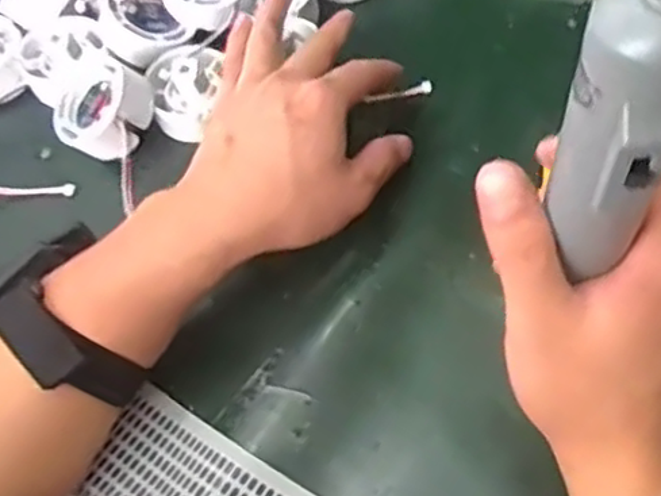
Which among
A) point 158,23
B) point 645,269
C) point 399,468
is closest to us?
point 645,269

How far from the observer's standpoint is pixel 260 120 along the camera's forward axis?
399mm

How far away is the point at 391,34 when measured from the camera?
530 millimetres

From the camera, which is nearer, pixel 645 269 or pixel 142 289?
pixel 645 269

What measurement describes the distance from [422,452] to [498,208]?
6.25 inches

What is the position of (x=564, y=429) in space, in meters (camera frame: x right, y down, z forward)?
(0.082, 0.063, 0.273)

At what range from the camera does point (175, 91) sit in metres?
0.504

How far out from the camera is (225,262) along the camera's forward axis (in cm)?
38.2

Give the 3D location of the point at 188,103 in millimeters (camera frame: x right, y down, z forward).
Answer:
(-80, -84, 504)

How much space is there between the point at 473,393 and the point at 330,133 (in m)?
0.143

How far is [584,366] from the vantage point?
262 mm

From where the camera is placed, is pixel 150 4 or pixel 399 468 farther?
pixel 150 4

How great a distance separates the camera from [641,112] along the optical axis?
7.63 inches

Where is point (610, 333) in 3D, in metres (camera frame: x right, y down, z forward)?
(0.093, 0.028, 0.258)

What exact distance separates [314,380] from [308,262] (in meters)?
0.067

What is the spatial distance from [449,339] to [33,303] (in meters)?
0.190

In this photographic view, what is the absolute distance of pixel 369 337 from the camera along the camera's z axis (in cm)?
40.7

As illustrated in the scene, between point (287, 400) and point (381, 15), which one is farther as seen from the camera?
point (381, 15)

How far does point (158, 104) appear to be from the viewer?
1.648 feet

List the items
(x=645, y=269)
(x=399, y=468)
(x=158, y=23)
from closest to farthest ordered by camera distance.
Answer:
(x=645, y=269), (x=399, y=468), (x=158, y=23)

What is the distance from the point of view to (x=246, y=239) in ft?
1.253

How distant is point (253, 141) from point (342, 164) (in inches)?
1.69

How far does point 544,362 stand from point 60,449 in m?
0.232
